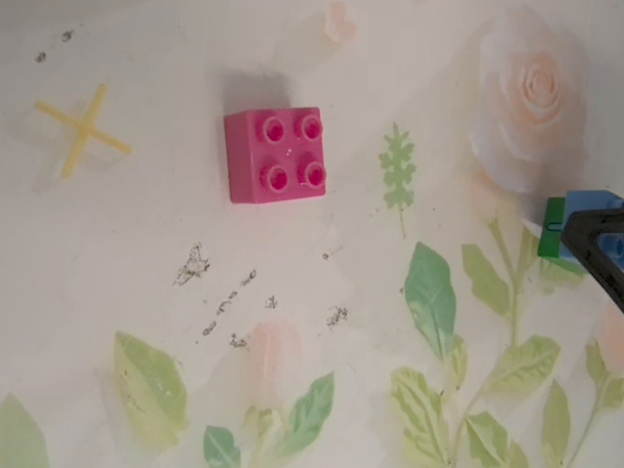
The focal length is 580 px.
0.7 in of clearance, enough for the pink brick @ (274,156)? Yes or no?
no
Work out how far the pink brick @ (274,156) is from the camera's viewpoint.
Approximately 21.0 cm.
